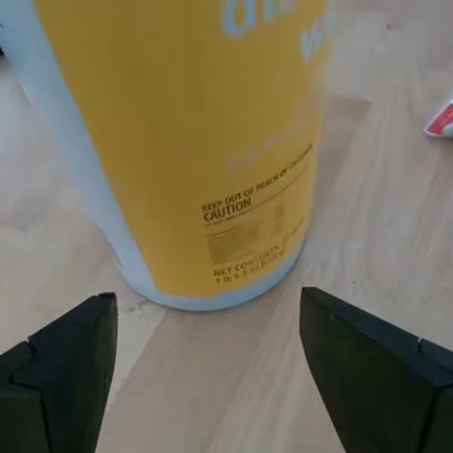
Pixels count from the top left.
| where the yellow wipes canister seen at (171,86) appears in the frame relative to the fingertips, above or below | above |
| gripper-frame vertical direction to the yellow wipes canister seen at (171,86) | up |
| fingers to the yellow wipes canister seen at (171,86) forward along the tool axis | 0.009 m |
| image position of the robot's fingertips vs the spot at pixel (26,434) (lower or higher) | higher |
